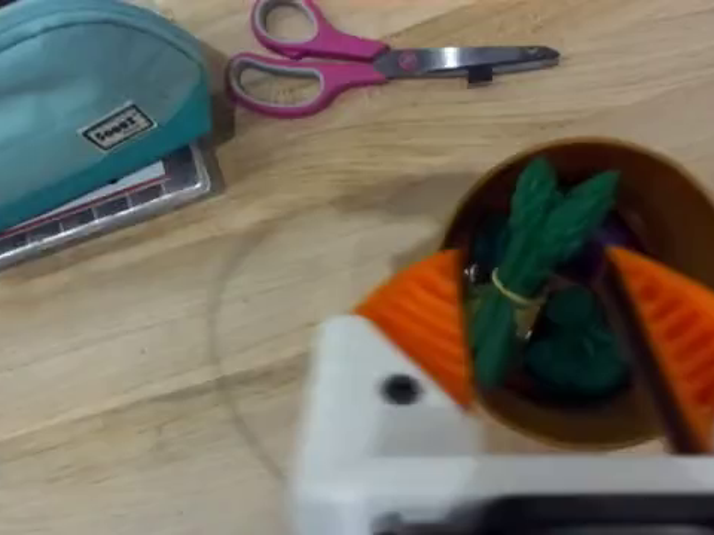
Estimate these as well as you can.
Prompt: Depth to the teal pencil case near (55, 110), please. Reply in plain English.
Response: I'd say 11.5 inches.

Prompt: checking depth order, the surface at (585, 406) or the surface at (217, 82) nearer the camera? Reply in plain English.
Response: It's the surface at (585, 406).

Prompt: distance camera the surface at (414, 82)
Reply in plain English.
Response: Roughly 14.5 inches.

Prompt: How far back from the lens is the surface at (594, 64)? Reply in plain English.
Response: I'd estimate 13.7 inches.

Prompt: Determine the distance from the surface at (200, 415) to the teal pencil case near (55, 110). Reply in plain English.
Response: Around 7.9 inches, point to point.

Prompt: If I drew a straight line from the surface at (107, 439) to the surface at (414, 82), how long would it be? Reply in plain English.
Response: About 12.5 inches apart.

